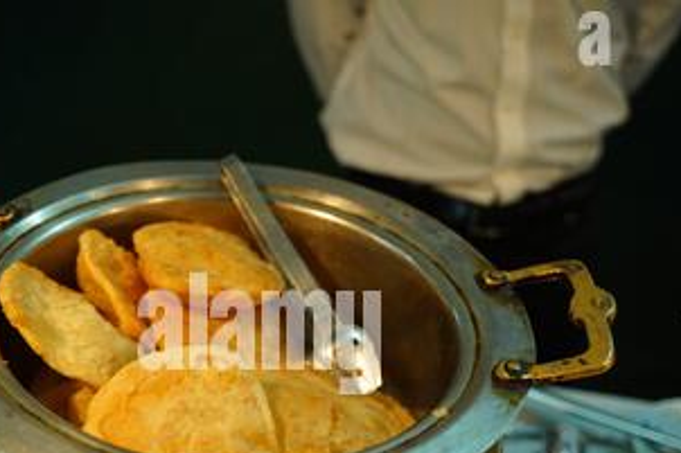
is the serving tong @ (303, 280) further away than 50 cm from cam
True or false? true
Please estimate how far the spot at pixel (598, 354) lies from the serving tong @ (303, 280). No need to be exact. Answer in a sentence. They're about 22 cm apart.
Please identify which of the spot at pixel (535, 411) and the spot at pixel (598, 354) is nearest the camera. Answer in a sentence. The spot at pixel (598, 354) is closer.
Tell me the distance between the camera and the spot at pixel (470, 336). No need to be exact. Answer in a sentence. I'd estimate 90 cm.
Depth reading at the spot at pixel (197, 285)? No need to be exact. Tell me briefly. Close to 96 cm.
